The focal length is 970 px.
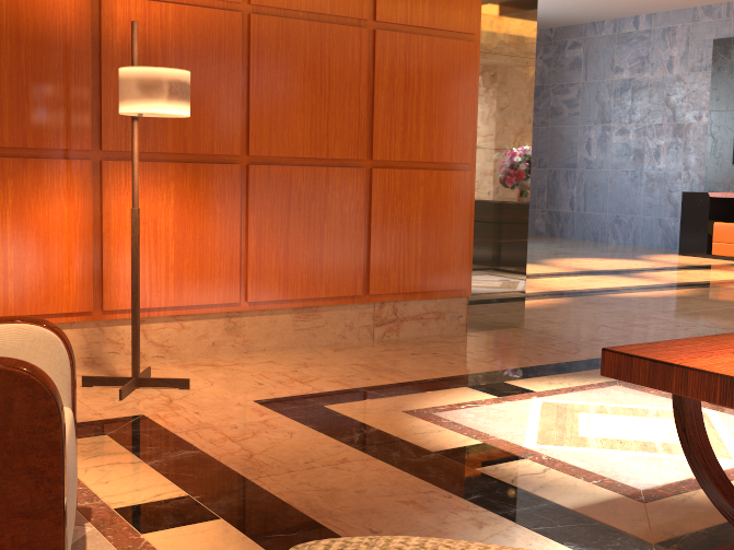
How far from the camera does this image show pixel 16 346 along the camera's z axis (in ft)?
8.75

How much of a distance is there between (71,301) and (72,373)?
7.22 feet

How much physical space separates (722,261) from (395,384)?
341 inches

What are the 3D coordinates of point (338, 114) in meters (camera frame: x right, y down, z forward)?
(-0.16, -0.92, 5.55)

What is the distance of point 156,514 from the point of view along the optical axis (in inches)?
114

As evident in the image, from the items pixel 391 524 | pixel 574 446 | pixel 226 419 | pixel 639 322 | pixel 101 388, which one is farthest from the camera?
pixel 639 322

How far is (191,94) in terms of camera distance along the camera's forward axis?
5058 millimetres

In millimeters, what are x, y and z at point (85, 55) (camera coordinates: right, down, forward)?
(-1359, -1064, 4743)

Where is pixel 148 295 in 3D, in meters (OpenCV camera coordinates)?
(-1.13, 0.11, 5.04)

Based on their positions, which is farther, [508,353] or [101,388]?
[508,353]

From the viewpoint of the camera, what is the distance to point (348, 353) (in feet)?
17.9

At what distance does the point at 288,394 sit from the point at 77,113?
1.72 meters

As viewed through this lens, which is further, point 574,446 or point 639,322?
point 639,322

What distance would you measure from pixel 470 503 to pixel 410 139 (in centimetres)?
320

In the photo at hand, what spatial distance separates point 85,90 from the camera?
476 cm

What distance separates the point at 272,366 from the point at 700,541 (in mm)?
2751

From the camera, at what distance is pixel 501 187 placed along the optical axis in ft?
20.7

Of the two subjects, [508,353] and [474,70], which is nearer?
[508,353]

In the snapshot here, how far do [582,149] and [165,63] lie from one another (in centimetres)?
1156

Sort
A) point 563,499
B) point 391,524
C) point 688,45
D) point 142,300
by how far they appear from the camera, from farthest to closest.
point 688,45 > point 142,300 > point 563,499 > point 391,524

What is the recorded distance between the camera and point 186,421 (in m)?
3.94

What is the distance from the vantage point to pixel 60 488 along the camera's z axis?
2.13 metres

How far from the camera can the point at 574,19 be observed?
15.1m
